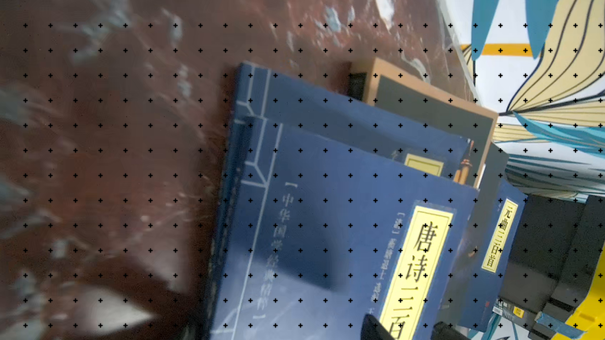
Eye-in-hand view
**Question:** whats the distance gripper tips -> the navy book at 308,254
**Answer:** 31 millimeters away.

